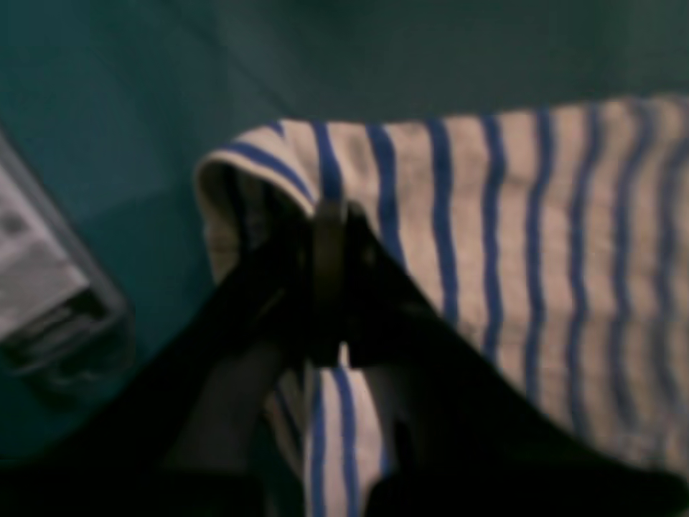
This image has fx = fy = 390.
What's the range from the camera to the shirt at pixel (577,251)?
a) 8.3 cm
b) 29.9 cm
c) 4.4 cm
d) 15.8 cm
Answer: d
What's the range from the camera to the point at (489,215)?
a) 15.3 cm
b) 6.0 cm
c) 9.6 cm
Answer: a
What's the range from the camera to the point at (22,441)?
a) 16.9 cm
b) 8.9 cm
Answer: a
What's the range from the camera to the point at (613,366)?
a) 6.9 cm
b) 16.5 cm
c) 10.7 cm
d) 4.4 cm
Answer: b
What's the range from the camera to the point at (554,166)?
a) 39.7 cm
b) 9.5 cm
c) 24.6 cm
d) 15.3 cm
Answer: d
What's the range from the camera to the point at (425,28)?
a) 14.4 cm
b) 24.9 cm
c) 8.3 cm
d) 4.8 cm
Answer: a
